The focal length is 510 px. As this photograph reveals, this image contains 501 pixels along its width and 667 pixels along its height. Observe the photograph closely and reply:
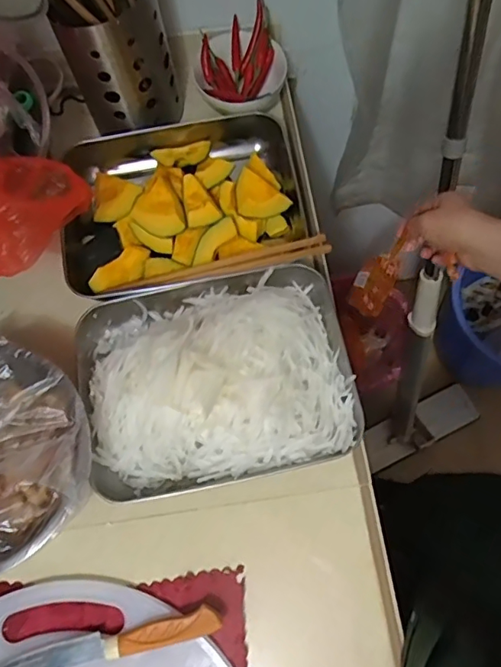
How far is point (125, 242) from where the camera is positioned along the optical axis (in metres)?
0.566

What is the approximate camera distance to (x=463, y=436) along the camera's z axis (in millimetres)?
1288

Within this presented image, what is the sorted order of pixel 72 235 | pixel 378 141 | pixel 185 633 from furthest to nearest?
pixel 378 141 > pixel 72 235 > pixel 185 633

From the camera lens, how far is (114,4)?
19.63 inches

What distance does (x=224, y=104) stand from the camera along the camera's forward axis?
592mm

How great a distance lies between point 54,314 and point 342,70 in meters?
0.501

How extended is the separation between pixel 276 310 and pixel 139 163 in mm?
264

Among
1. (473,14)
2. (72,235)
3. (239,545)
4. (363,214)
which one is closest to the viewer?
(473,14)

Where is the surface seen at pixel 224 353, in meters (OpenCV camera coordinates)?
(-0.024, 0.019, 0.474)

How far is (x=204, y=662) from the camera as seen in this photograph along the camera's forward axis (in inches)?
17.64

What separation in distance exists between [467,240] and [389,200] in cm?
53.7

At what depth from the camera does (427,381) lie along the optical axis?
130.1cm

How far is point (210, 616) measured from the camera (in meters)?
0.438

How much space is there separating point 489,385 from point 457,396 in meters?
0.091

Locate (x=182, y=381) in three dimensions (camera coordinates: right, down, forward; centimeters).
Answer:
(-6.0, 4.3, 45.7)

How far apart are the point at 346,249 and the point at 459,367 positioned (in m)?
0.481

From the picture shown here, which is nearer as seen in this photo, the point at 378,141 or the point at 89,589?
the point at 89,589

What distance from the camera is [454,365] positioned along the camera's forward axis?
1.331 meters

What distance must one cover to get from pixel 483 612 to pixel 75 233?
0.523m

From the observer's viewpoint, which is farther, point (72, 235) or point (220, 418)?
point (72, 235)

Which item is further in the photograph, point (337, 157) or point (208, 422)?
point (337, 157)

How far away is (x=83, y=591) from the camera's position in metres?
0.463

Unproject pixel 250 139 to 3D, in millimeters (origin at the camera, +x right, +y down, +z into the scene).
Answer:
(0, -231, 608)
